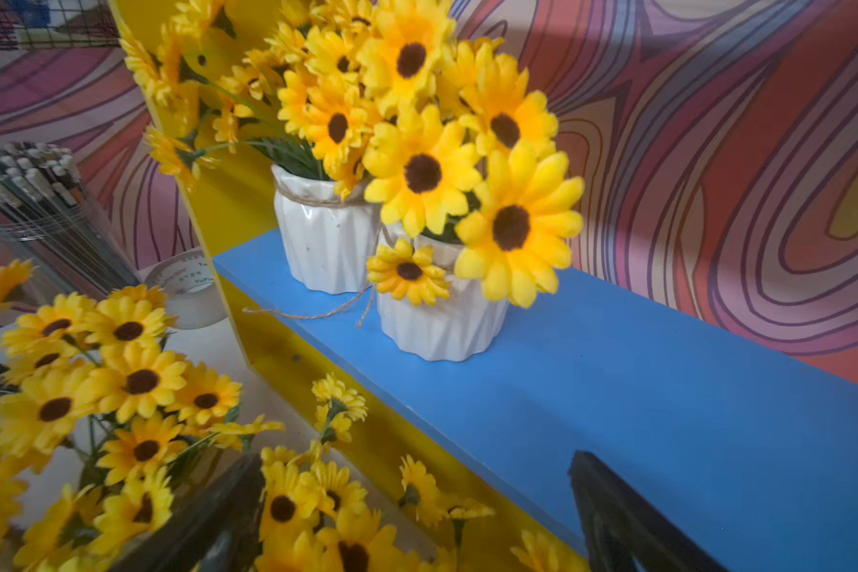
Query: Left or right of the gripper: the twine-tied sunflower pot at pixel (327, 234)?
Result: Left.
Query: how far up or down should you move the gripper, in its own frame, to line up on the twine-tied sunflower pot at pixel (327, 234)?
Result: Up 1.9 cm.
Query: How far must I push the gripper forward so the fingertips line up with the twine-tied sunflower pot at pixel (327, 234)?
Result: 15.0 cm.
